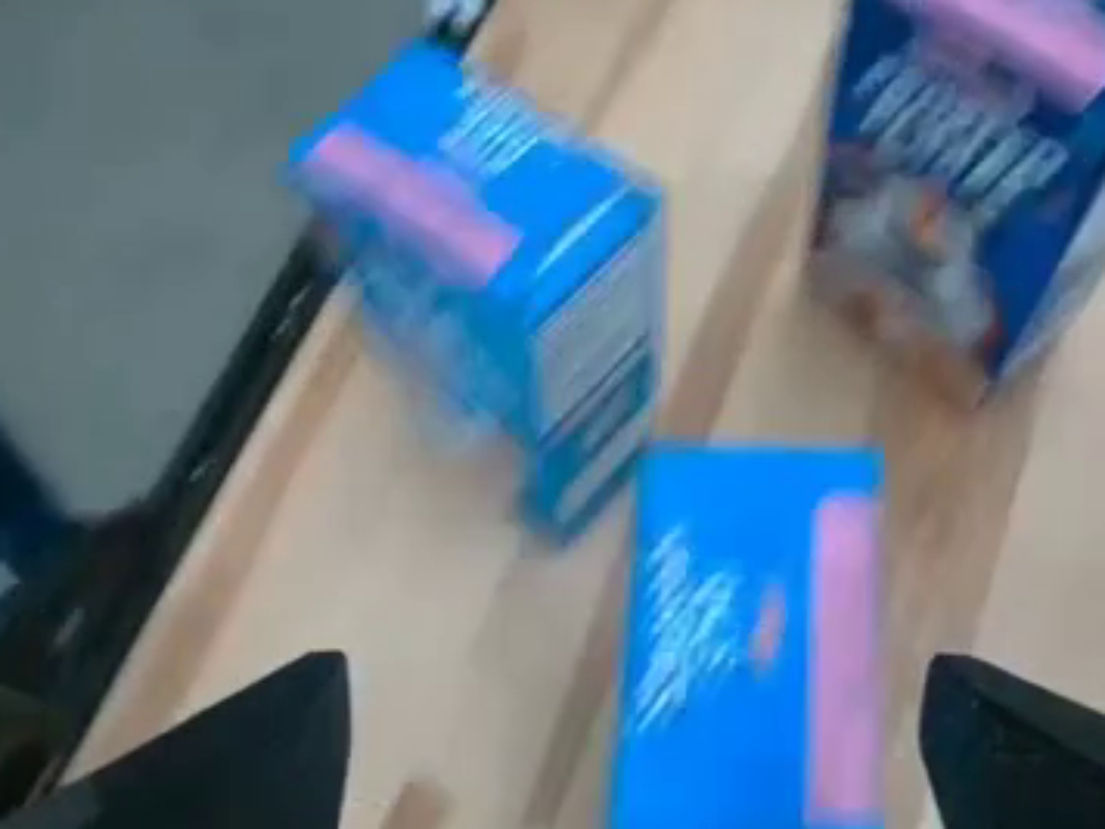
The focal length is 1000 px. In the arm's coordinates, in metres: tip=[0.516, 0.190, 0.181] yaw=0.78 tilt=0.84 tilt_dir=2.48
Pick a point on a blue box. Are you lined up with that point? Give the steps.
Blue box: pixel (749, 662)
Where the gripper would land if lowered straight down: (659, 788)
Error right in the image ≈ 0.015 m
Error up in the image ≈ 0.019 m
Image right, in the arm's axes = (cos(yaw), sin(yaw)) = (cos(0.78), sin(0.78)) = (0.711, 0.703)
Image up, in the arm's axes = (-sin(yaw), cos(yaw)) = (-0.703, 0.711)
Move = error right × image right + error up × image up = 0.015 × (0.711, 0.703) + 0.019 × (-0.703, 0.711) = (-0.003, 0.024) m
Target = tip + move = (0.516, 0.190) + (-0.003, 0.024) = (0.513, 0.214) m
Distance to move = √((-0.003)² + 0.024²) = 0.024 m
Lined up (within 0.02 m)? 0.024 ≥ 0.02, so no
